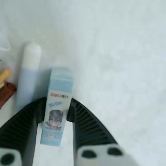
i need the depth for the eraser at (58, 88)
approximately 10.8 centimeters

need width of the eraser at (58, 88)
approximately 1.7 centimeters

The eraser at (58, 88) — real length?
approximately 6.6 centimeters

